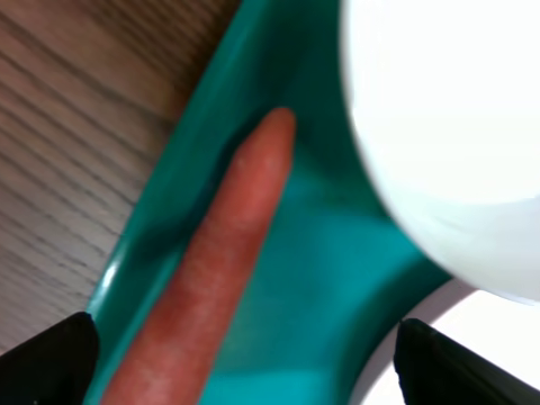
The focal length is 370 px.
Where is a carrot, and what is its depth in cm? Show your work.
Location: (162, 372)
Endpoints: (186, 252), (245, 284)
Size in the image = √((245 − 186)² + (284 − 252)²) = 67 px
Physical size ≈ 2.1 cm
Distance from the camera = focal length × physical size / size in the image = 370 × 2.1 / 67 = 11.6 cm
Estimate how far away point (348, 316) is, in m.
0.136
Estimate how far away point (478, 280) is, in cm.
8.0
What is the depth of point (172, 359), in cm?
11.1
